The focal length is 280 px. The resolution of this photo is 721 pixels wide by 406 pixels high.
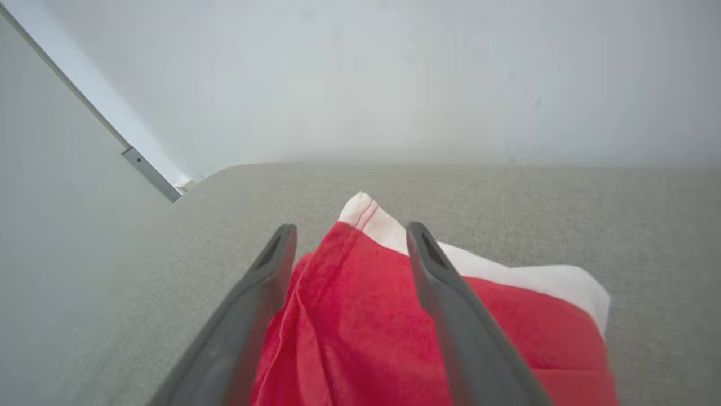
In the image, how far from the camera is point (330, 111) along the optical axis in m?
0.522

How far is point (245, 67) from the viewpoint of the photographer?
1.763ft

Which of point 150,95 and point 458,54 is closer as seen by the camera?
point 458,54

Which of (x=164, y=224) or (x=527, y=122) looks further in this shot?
(x=164, y=224)

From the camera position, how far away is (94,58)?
72.4 cm

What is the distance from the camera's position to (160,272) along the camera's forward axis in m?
0.358

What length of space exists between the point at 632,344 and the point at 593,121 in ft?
1.075

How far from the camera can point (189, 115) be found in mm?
741

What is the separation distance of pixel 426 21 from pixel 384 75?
9.6cm

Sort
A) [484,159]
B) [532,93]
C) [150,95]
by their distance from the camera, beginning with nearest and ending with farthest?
[532,93], [484,159], [150,95]

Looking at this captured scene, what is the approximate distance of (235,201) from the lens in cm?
43.0

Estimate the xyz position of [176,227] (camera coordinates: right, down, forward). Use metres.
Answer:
(-0.305, 0.006, 0.453)

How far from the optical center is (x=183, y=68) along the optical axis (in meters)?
0.616

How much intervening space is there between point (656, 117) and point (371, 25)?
0.374m

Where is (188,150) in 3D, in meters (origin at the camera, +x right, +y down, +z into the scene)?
(-0.548, -0.235, 0.875)

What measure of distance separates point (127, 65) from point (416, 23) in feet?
2.596

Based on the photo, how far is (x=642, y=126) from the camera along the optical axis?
32.3 centimetres

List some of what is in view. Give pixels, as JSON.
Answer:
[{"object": "red cloth", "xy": [361, 338]}]
